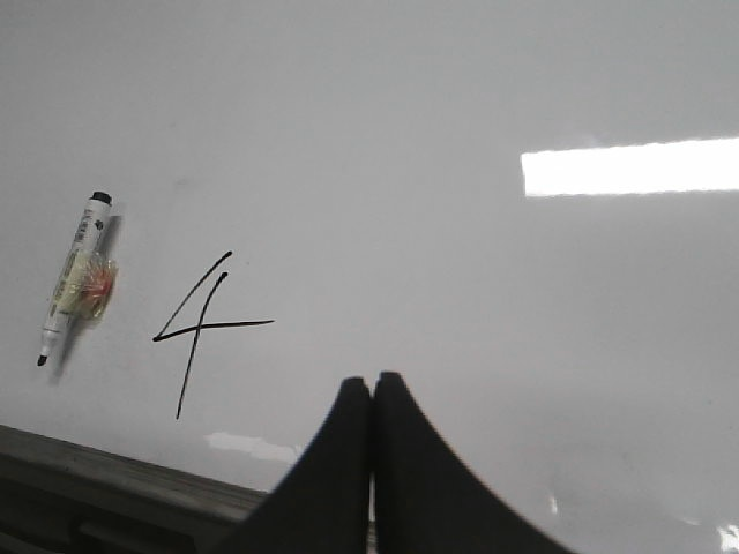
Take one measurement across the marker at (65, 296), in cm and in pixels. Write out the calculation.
Actual size ~ 13.3 cm
Endpoints: (40, 364), (104, 192)
Size in the image = sqrt((104 - 40)**2 + (364 - 192)**2) = 184 px
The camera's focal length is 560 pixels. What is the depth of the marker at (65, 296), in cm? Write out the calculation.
Distance from the camera = focal length * actual size / size in the image = 560 * 13.3 / 184 = 40.5 cm
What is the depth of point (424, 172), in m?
0.351
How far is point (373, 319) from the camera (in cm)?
33.1
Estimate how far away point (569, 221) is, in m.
0.303
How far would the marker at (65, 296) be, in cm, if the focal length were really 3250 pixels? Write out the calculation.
Distance from the camera = focal length * actual size / size in the image = 3250 * 13.3 / 184 = 234.9 cm
